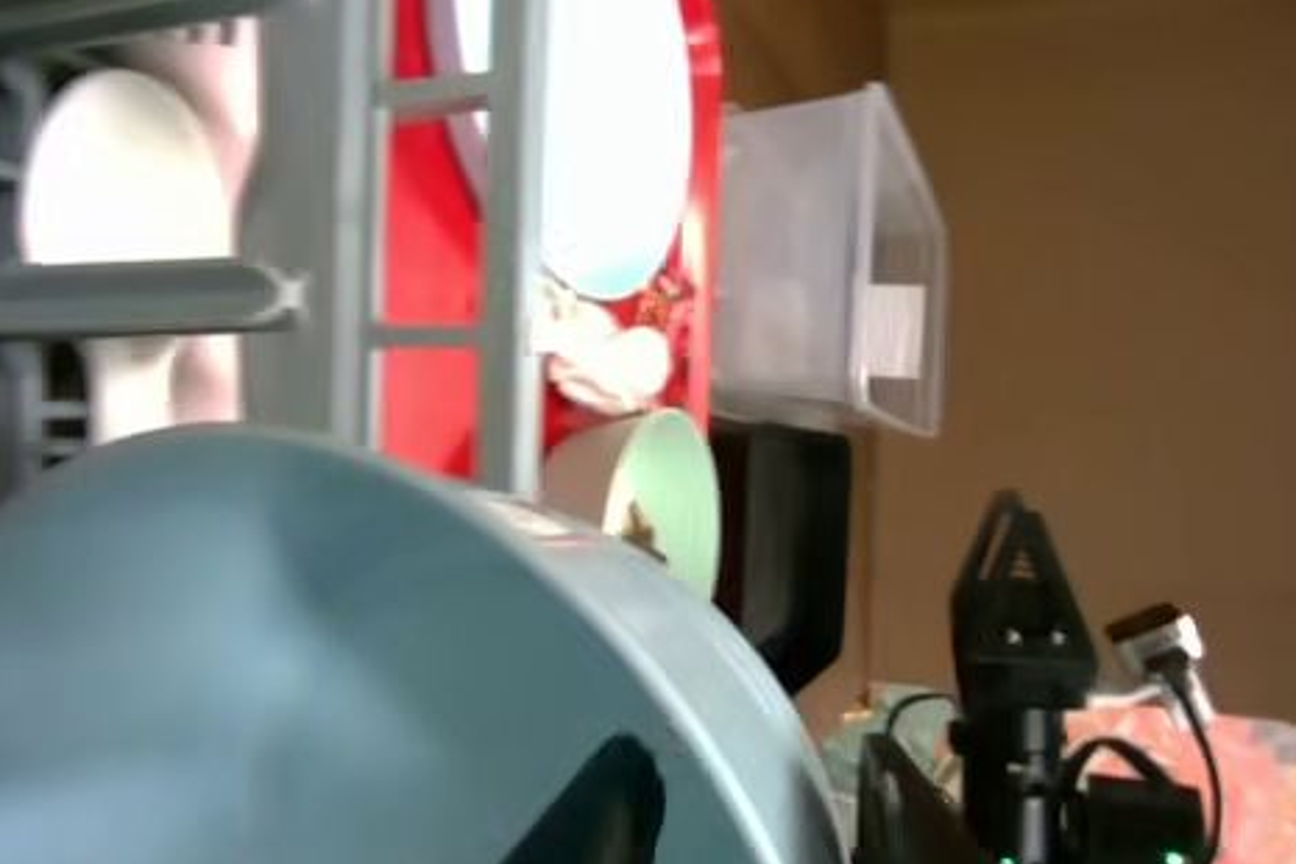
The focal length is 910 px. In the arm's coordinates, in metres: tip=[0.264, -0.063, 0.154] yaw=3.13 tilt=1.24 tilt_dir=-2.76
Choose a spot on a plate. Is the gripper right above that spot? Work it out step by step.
Plate: at (282, 709)
Where the gripper would land: (62, 656)
Offset right in the image ≈ 0.023 m
Offset up in the image ≈ -0.014 m
Image right, in the arm's axes = (cos(yaw), sin(yaw)) = (cos(3.13), sin(3.13)) = (-1.000, 0.012)
Image up, in the arm's axes = (-sin(yaw), cos(yaw)) = (-0.012, -1.000)
Move = offset right × image right + offset up × image up = 0.023 × (-1.000, 0.012) + (-0.014) × (-0.012, -1.000) = (-0.023, 0.014) m
New position = tip + move = (0.264, -0.063) + (-0.023, 0.014) = (0.241, -0.049) m
Distance to move = √((-0.023)² + 0.014²) = 0.027 m
Lined up (within 0.02 m)? 0.027 ≥ 0.02, so no
